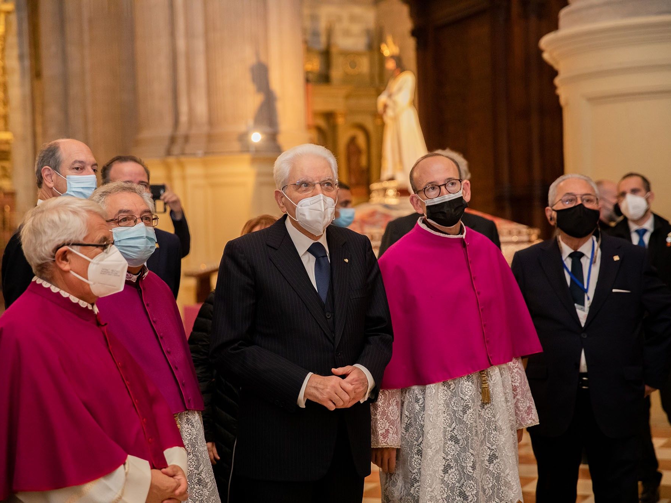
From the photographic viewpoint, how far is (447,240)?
11.3 feet

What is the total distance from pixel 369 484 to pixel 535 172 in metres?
8.30

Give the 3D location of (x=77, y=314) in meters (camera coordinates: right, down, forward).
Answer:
(-0.73, 0.18, 2.48)

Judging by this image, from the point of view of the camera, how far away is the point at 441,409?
10.6 feet

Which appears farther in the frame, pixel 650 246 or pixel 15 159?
pixel 15 159

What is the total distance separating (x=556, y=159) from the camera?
12.7m

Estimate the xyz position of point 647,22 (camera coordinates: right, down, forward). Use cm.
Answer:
(214, -158, 602)

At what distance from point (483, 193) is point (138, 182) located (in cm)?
1058

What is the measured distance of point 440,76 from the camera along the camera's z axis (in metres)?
15.4

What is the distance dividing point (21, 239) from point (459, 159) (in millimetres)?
2517

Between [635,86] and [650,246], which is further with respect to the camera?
[635,86]

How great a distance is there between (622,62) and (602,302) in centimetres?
293

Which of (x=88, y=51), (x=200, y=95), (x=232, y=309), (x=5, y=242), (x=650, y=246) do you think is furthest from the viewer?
(x=5, y=242)

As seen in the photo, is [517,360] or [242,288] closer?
[242,288]

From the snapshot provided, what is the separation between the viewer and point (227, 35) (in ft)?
33.0

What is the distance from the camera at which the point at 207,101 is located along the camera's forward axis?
408 inches

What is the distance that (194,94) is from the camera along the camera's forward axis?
10370mm

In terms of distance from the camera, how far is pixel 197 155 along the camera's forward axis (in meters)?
10.1

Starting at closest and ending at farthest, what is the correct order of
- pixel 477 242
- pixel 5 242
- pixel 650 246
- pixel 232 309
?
pixel 232 309 < pixel 477 242 < pixel 650 246 < pixel 5 242

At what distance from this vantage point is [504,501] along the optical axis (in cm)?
329

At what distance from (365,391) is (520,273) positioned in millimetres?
1414

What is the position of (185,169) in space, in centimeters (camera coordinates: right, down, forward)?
(-176, -96, 1024)

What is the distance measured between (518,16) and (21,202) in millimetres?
11703
